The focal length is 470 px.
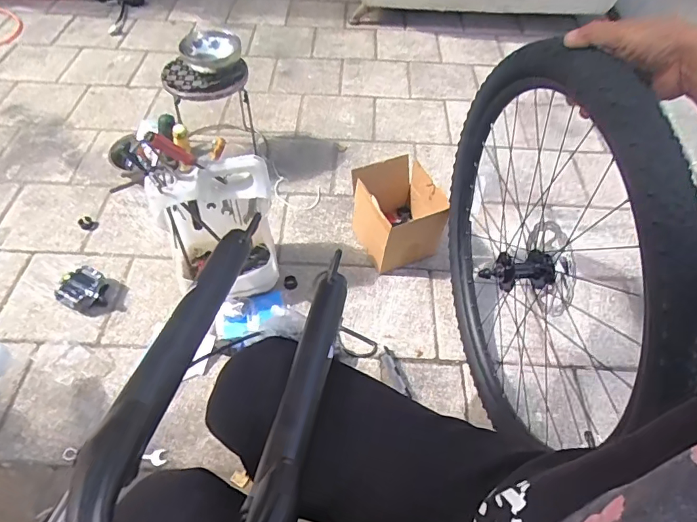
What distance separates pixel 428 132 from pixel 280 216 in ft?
1.971

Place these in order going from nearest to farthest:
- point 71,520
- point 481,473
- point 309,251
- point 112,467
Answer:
point 71,520
point 112,467
point 481,473
point 309,251

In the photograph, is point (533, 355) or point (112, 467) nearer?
point (112, 467)

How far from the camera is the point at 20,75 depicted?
1604 millimetres

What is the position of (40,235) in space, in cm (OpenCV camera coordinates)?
(-77.6, -6.5, 117.1)

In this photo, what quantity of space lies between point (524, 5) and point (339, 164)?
793mm

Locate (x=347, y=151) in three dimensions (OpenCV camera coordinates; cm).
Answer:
(-0.3, -33.3, 141.8)

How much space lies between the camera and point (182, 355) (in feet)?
1.380

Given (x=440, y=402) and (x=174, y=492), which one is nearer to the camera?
(x=174, y=492)

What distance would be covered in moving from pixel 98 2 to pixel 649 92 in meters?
1.927

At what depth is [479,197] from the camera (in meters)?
0.967

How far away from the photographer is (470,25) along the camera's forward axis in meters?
1.734

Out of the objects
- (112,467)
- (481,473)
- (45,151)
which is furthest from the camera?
(45,151)

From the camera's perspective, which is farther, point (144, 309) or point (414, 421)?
point (144, 309)

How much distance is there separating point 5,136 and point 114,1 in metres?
0.758

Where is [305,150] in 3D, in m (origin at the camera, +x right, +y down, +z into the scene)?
(-0.130, -0.333, 1.402)

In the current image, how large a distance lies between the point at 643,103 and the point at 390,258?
2.282 feet

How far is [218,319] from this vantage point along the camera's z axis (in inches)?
40.97

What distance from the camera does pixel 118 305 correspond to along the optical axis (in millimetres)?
1073

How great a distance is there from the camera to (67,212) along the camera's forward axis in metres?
1.217

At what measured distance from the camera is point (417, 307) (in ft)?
3.669

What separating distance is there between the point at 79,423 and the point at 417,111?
127.4cm

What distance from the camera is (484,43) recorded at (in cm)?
176.1
